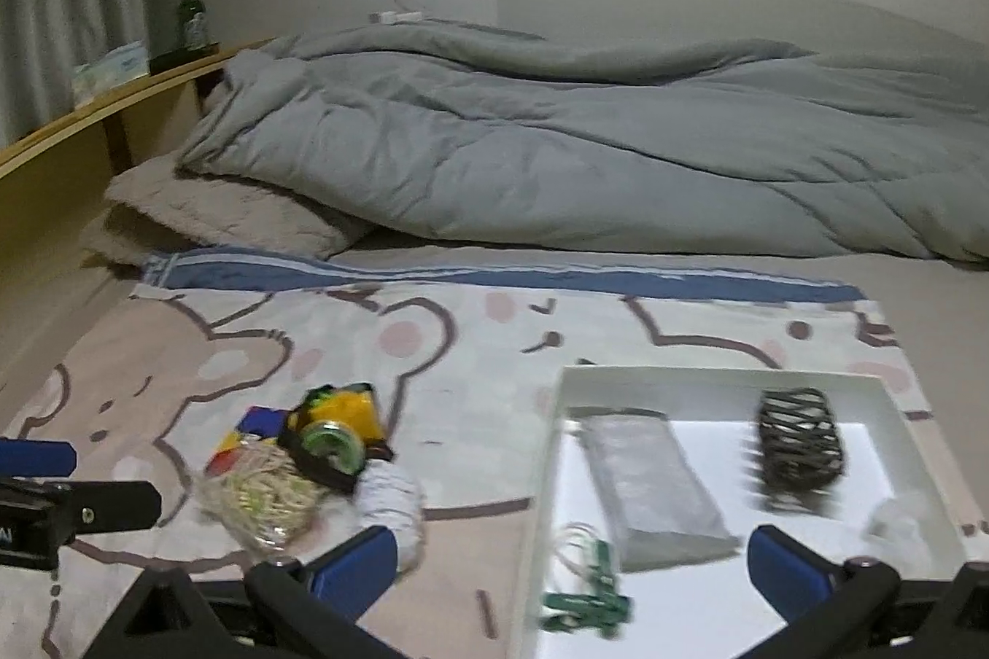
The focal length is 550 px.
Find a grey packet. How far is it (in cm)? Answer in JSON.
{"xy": [648, 488], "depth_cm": 35.7}
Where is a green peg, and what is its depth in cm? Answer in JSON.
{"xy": [583, 607], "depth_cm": 29.3}
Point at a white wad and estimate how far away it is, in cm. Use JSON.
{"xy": [901, 525], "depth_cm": 30.5}
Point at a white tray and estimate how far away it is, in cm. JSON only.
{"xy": [842, 546], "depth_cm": 33.4}
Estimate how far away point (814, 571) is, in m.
0.097
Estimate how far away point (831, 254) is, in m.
0.679
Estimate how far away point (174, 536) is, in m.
0.334
